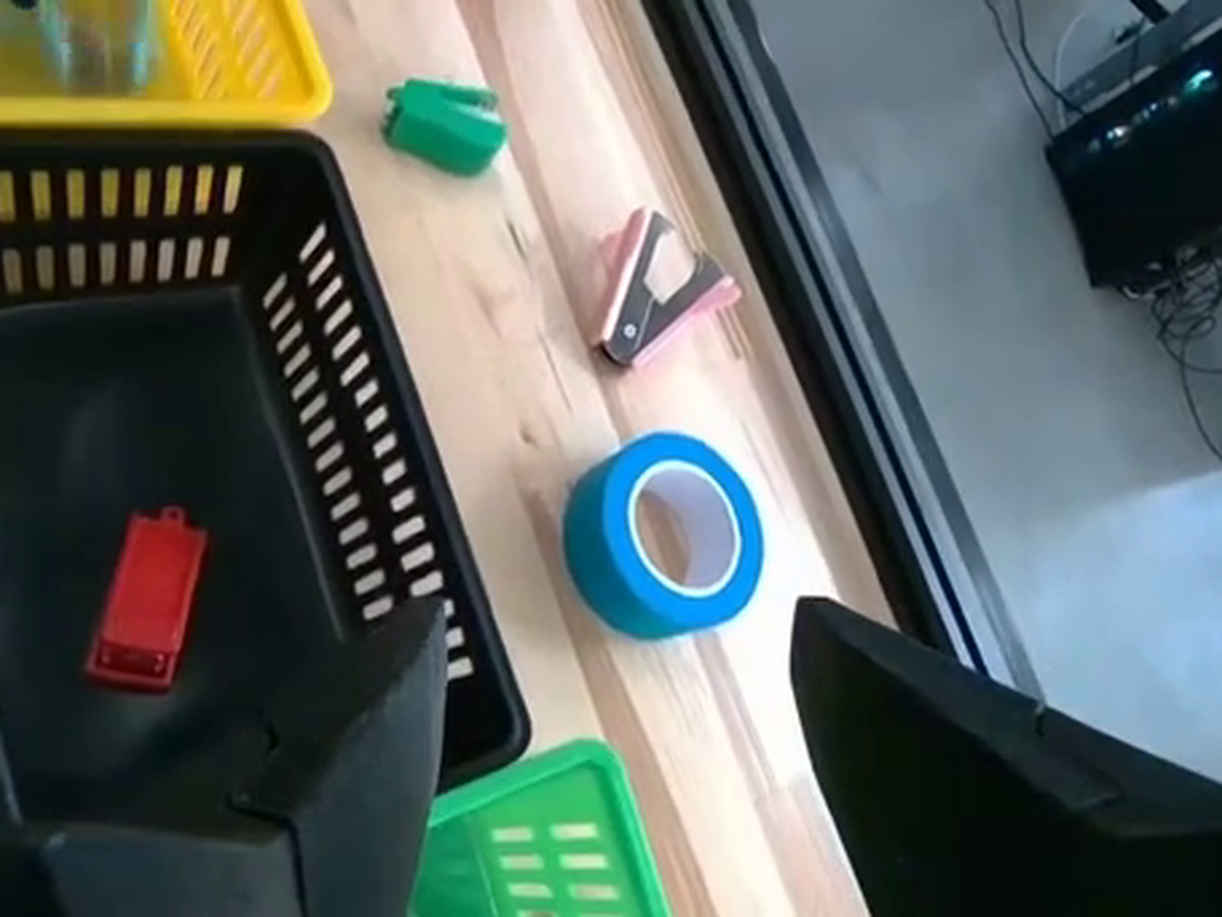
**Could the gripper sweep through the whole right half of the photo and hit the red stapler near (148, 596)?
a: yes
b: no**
b

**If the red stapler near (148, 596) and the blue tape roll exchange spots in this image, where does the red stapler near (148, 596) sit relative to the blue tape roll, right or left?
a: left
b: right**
b

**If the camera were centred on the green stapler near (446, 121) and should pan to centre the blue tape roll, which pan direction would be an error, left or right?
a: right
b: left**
b

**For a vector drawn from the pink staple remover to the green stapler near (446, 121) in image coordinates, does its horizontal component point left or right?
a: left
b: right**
a

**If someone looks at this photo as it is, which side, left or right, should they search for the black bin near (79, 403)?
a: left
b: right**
a

